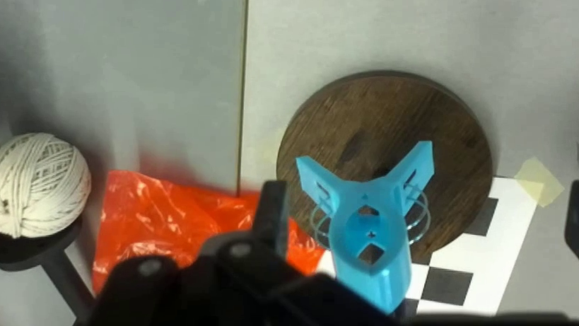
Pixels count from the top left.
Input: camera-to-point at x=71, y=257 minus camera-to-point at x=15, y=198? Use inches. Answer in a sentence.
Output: Relative to the point at x=15, y=198, the point at x=71, y=257 is further back by 4 inches.
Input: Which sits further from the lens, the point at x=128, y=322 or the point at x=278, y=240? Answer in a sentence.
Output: Depth comparison of the point at x=278, y=240 and the point at x=128, y=322: the farther is the point at x=278, y=240.
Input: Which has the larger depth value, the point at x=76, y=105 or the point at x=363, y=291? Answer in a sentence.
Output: Between the point at x=76, y=105 and the point at x=363, y=291, the more distant from the lens is the point at x=76, y=105.
